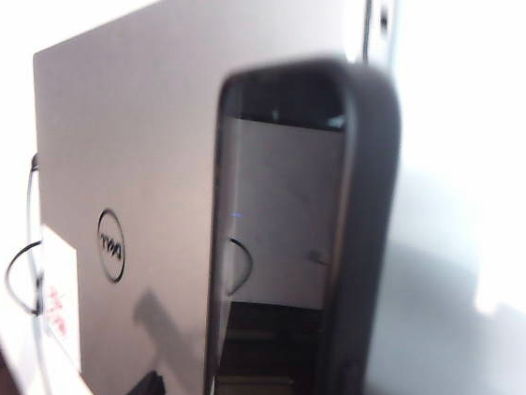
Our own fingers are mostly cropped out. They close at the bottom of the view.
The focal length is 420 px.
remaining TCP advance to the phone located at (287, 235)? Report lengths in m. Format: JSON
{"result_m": 0.044}
